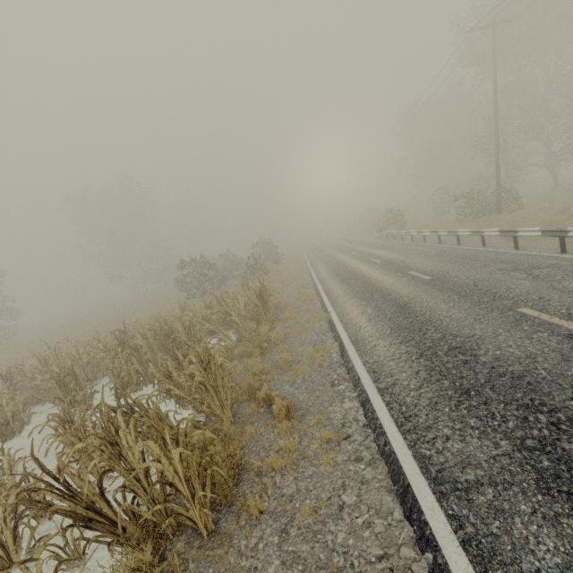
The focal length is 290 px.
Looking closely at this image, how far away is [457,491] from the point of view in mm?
2955

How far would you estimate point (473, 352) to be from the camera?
16.7 ft

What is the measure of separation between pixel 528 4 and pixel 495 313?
27.1 metres

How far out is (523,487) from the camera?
278cm

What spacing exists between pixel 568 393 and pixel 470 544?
2.44 metres

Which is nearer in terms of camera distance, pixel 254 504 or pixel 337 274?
pixel 254 504

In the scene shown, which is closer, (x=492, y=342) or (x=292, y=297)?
(x=492, y=342)

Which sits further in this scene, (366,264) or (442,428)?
(366,264)

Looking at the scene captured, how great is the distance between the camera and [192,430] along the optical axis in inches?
222

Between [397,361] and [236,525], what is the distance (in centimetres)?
381

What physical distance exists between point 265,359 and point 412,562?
569 centimetres

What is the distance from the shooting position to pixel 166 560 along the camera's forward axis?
3.32 meters

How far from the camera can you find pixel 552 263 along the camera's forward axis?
830 centimetres

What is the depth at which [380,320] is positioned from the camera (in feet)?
25.9

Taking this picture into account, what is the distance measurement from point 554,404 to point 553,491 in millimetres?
1291

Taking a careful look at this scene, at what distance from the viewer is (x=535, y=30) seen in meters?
22.0

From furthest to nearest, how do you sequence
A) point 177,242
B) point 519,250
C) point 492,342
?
1. point 177,242
2. point 519,250
3. point 492,342

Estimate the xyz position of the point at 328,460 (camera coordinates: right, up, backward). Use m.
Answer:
(0.58, -2.42, -3.99)

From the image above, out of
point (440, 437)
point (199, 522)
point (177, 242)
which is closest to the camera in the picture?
point (199, 522)

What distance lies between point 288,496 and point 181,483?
1.35m

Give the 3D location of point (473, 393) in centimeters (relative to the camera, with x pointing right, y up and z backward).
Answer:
(271, -155, -416)

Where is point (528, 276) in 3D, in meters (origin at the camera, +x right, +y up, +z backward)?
(6.57, 0.28, -7.77)
